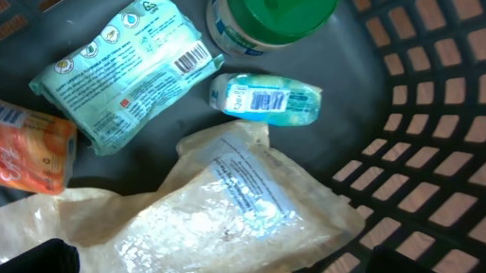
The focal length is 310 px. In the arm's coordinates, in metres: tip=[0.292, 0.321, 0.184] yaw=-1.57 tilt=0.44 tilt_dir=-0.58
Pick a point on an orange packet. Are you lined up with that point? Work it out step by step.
Orange packet: at (6, 143)
Where the gripper would land: (177, 190)
Offset right in the picture ≈ -0.101 m
Offset up in the picture ≈ 0.027 m
Picture right, in the arm's axes = (cos(yaw), sin(yaw)) = (cos(-1.57), sin(-1.57)) = (0.001, -1.000)
Picture up, in the arm's axes = (-sin(yaw), cos(yaw)) = (1.000, 0.001)
Move = offset right * picture right + offset up * picture up = -0.101 * (0.001, -1.000) + 0.027 * (1.000, 0.001) = (0.027, 0.101) m
Goal = tip + move = (0.292, 0.321) + (0.027, 0.101) = (0.319, 0.422) m
Length of the move = sqrt(0.027^2 + 0.101^2) = 0.105 m
Lined up (within 0.02 m)? 0.105 >= 0.02, so no
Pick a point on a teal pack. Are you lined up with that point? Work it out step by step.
Teal pack: at (124, 77)
Where the gripper would land: (177, 190)
Offset right in the picture ≈ -0.032 m
Offset up in the picture ≈ 0.072 m
Picture right, in the arm's axes = (cos(yaw), sin(yaw)) = (cos(-1.57), sin(-1.57)) = (0.001, -1.000)
Picture up, in the arm's axes = (-sin(yaw), cos(yaw)) = (1.000, 0.001)
Move = offset right * picture right + offset up * picture up = -0.032 * (0.001, -1.000) + 0.072 * (1.000, 0.001) = (0.072, 0.032) m
Goal = tip + move = (0.292, 0.321) + (0.072, 0.032) = (0.364, 0.353) m
Length of the move = sqrt(0.072^2 + 0.032^2) = 0.079 m
Lined up (within 0.02 m)? 0.079 >= 0.02, so no
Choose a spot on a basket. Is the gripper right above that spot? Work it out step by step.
Basket: at (410, 147)
Where the gripper would land: (177, 190)
Offset right in the picture ≈ 0.184 m
Offset up in the picture ≈ 0.024 m
Picture right, in the arm's axes = (cos(yaw), sin(yaw)) = (cos(-1.57), sin(-1.57)) = (0.001, -1.000)
Picture up, in the arm's axes = (-sin(yaw), cos(yaw)) = (1.000, 0.001)
Move = offset right * picture right + offset up * picture up = 0.184 * (0.001, -1.000) + 0.024 * (1.000, 0.001) = (0.024, -0.184) m
Goal = tip + move = (0.292, 0.321) + (0.024, -0.184) = (0.316, 0.137) m
Length of the move = sqrt(0.024^2 + (-0.184)^2) = 0.186 m
Lined up (within 0.02 m)? 0.186 >= 0.02, so no
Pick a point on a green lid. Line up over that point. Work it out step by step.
Green lid: at (281, 7)
Where the gripper would land: (177, 190)
Offset right in the picture ≈ 0.057 m
Offset up in the picture ≈ 0.108 m
Picture right, in the arm's axes = (cos(yaw), sin(yaw)) = (cos(-1.57), sin(-1.57)) = (0.001, -1.000)
Picture up, in the arm's axes = (-sin(yaw), cos(yaw)) = (1.000, 0.001)
Move = offset right * picture right + offset up * picture up = 0.057 * (0.001, -1.000) + 0.108 * (1.000, 0.001) = (0.108, -0.057) m
Goal = tip + move = (0.292, 0.321) + (0.108, -0.057) = (0.400, 0.264) m
Length of the move = sqrt(0.108^2 + (-0.057)^2) = 0.122 m
Lined up to begin with (within 0.02 m)? 0.122 >= 0.02, so no
